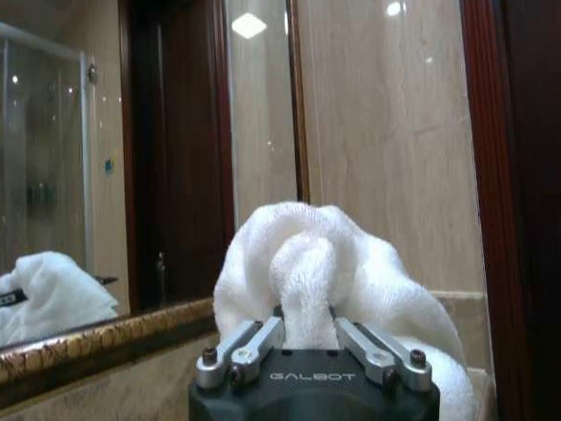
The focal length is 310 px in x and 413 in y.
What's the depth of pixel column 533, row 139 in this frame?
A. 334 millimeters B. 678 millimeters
B
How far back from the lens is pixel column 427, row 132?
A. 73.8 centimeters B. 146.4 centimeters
A
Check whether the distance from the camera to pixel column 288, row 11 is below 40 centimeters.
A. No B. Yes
A
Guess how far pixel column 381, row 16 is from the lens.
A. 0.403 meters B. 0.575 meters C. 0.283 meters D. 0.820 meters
D
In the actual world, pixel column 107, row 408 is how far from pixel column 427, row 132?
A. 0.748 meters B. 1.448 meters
A
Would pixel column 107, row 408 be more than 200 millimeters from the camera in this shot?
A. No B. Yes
B
